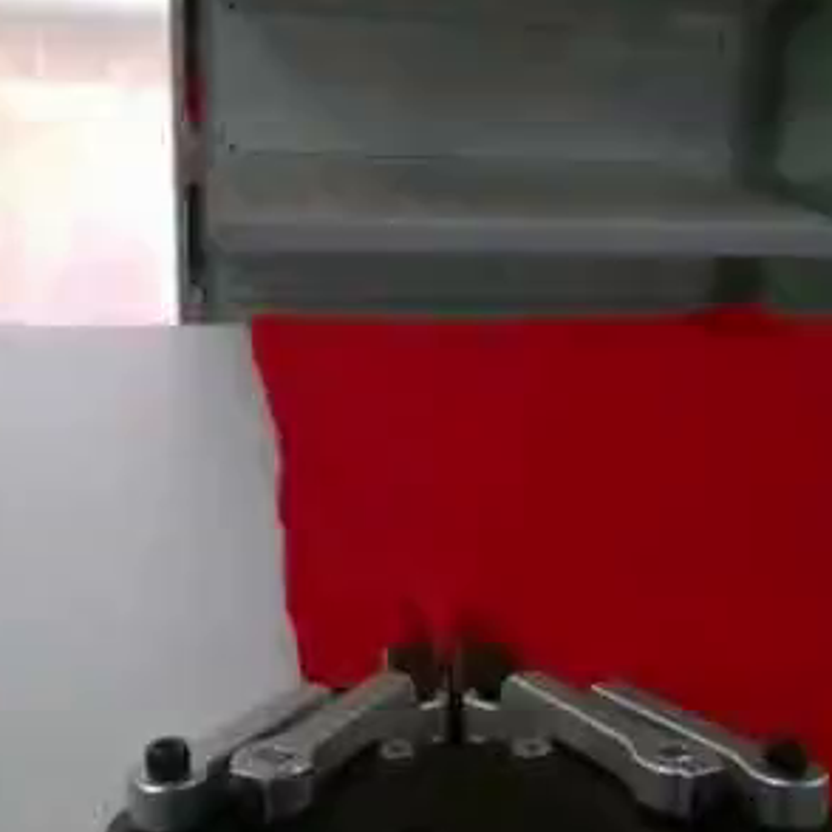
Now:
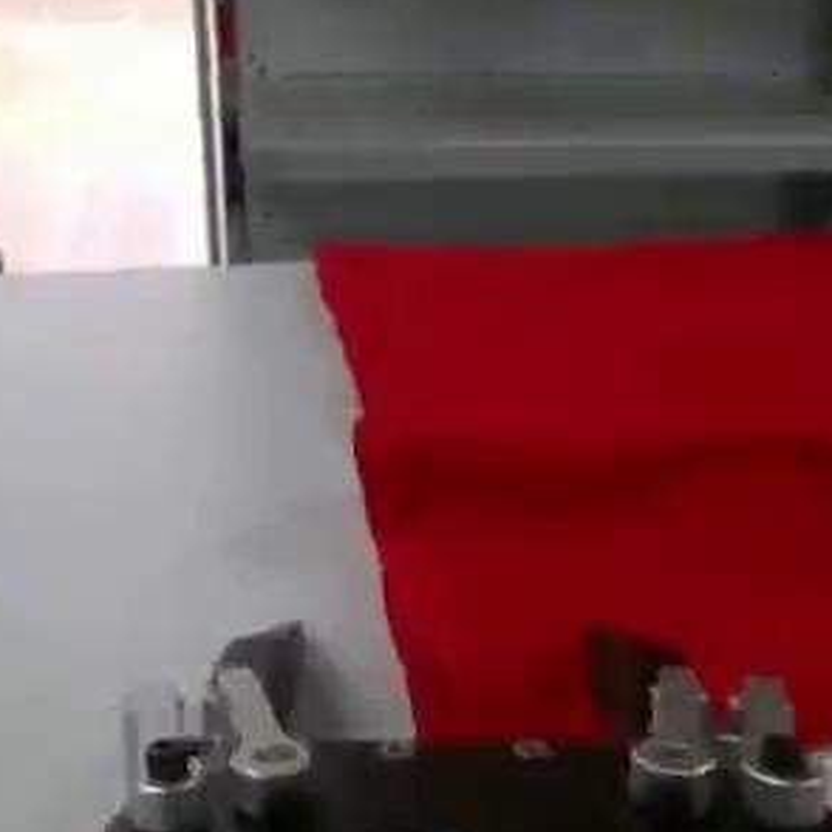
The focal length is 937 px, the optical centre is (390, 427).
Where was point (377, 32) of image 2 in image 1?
[338, 116]
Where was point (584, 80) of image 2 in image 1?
[526, 165]
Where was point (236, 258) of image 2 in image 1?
[194, 316]
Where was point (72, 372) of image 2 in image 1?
[38, 409]
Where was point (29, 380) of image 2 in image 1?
[4, 415]
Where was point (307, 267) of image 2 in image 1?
[247, 334]
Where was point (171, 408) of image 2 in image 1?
[115, 439]
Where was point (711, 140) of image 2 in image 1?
[632, 225]
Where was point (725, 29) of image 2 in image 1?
[656, 124]
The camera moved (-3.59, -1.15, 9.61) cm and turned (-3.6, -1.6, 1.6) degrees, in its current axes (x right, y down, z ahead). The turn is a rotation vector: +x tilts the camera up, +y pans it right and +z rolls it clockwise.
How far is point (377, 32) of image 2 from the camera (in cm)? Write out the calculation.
In image 1: (338, 116)
Lens distortion: small
Corrected for the turn = (338, 116) rotated by (3.6, 1.6, -1.6) degrees = (354, 51)
Shift in x = 354 − 377 = -23 px
Pixels from centre = 354 − 390 = -36 px
Depth = (focal length × move right − pixels from centre × move ahead) ÷ shift = (937 × (-3.59) − (-36) × 9.61) ÷ (-23) = (-3363.83 − (-345.96)) ÷ (-23) = -3017.87 ÷ (-23) = 131.2 cm
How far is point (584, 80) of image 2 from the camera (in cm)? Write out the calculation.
In image 1: (526, 165)
Lens distortion: small
Corrected for the turn = (526, 165) rotated by (3.6, 1.6, -1.6) degrees = (547, 95)
Shift in x = 547 − 584 = -37 px
Pixels from centre = 547 − 390 = 157 px
Depth = (focal length × move right − pixels from centre × move ahead) ÷ shift = (937 × (-3.59) − 157 × 9.61) ÷ (-37) = (-3363.83 − 1508.77) ÷ (-37) = -4872.6 ÷ (-37) = 131.7 cm
